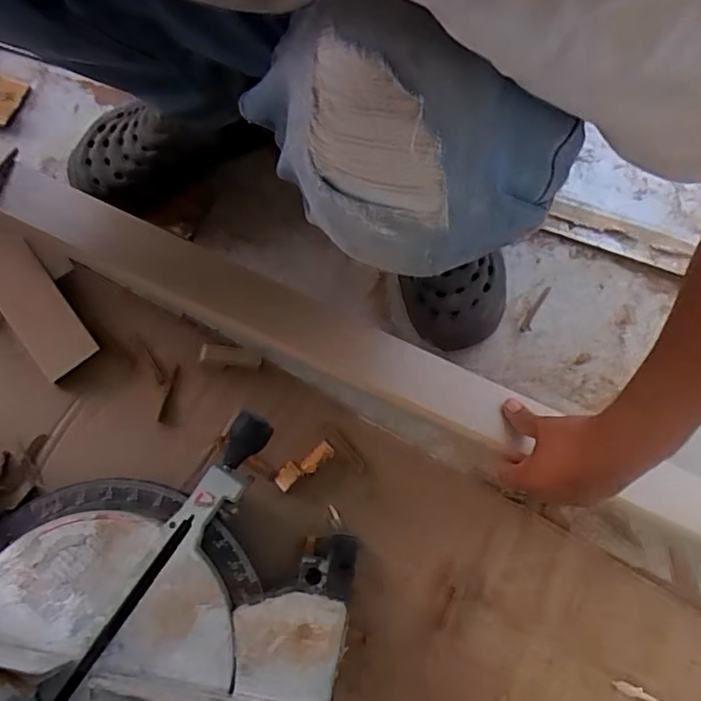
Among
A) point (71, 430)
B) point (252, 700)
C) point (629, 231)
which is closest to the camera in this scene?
point (252, 700)

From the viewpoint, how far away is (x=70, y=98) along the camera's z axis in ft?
2.29

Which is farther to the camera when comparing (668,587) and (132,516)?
(668,587)

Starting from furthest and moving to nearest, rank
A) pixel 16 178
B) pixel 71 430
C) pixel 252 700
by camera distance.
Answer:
pixel 71 430, pixel 16 178, pixel 252 700

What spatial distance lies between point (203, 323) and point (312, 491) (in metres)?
0.23

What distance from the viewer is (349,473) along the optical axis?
0.61 m

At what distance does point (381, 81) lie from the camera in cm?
21.5

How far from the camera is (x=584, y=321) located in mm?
670

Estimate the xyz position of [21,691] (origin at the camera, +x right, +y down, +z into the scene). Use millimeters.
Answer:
(-269, 279, 463)

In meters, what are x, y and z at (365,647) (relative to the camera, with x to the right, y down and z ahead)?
(0.015, 0.300, 0.572)

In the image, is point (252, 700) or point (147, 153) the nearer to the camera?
point (252, 700)

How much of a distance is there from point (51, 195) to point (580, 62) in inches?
20.08

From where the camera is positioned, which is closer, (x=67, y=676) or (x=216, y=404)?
(x=67, y=676)

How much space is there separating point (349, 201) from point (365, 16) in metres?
0.07

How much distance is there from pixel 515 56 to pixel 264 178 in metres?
0.53

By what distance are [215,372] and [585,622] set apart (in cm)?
47.2

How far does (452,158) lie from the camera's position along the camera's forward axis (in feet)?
0.73

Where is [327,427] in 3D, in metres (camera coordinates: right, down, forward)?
(-0.026, 0.086, 0.626)

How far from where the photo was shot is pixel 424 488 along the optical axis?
0.62 metres

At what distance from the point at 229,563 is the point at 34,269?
387 mm

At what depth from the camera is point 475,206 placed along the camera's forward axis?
0.24 m

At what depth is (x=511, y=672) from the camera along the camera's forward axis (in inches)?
22.35

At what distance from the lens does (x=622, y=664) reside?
0.57 m
